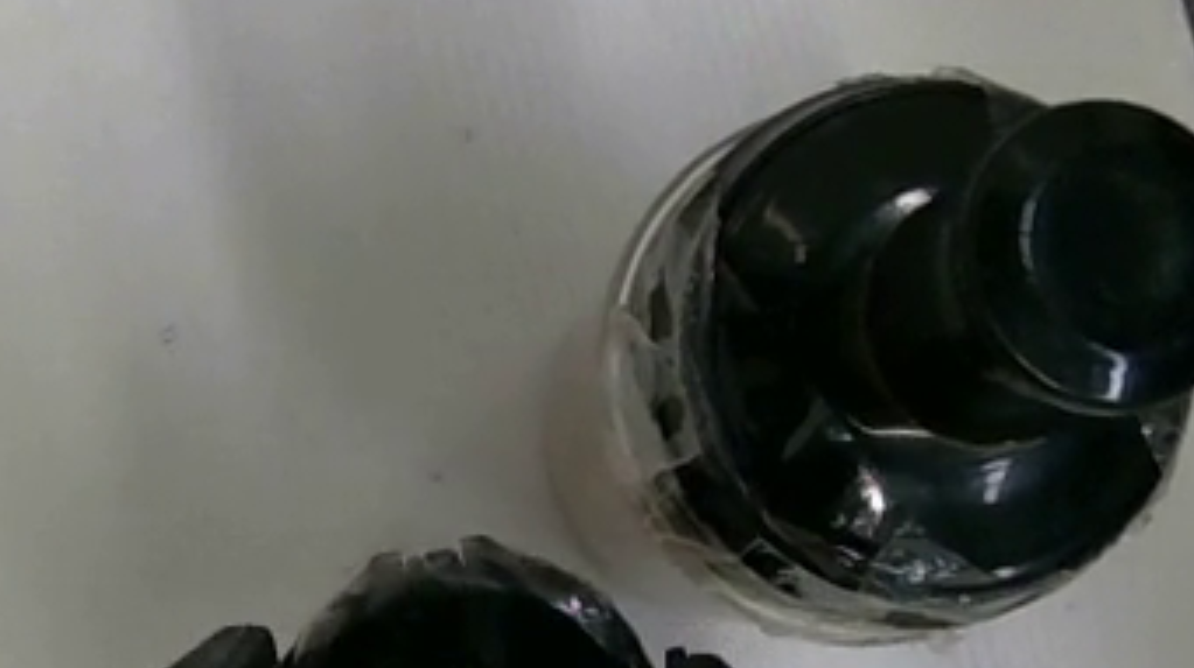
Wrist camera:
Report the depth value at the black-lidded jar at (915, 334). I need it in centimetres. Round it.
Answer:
~12 centimetres
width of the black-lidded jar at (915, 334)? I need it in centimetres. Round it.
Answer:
~6 centimetres
